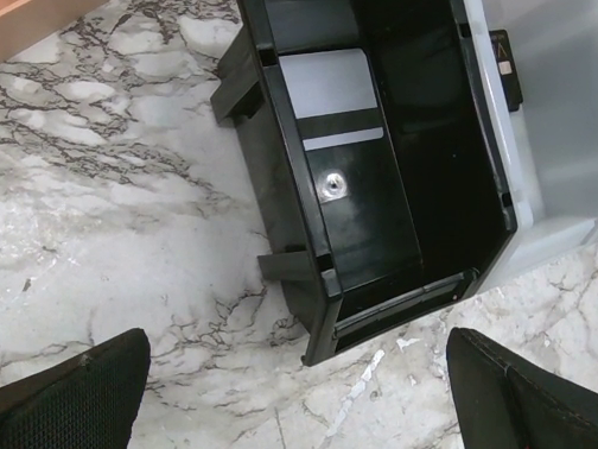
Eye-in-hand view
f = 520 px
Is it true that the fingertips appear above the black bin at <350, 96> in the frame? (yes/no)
no

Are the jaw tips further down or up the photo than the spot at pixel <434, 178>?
down

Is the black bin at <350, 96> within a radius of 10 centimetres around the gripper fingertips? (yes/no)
no

